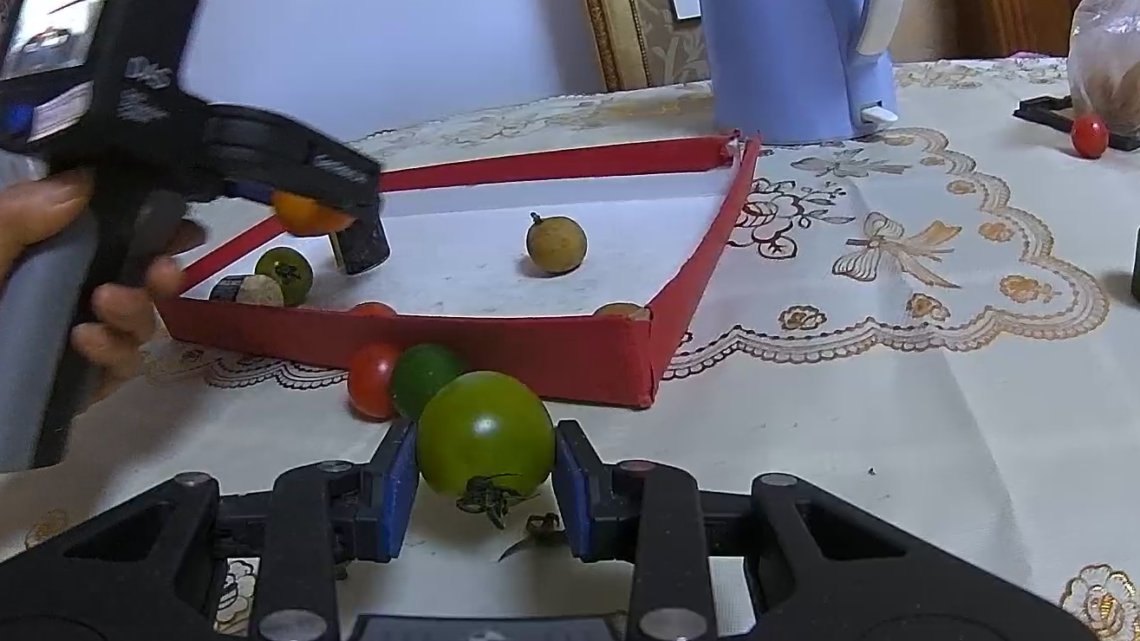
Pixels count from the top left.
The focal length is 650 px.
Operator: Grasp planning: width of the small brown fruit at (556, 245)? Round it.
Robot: 1 inch.
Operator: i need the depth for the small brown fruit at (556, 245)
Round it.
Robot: 12 inches.
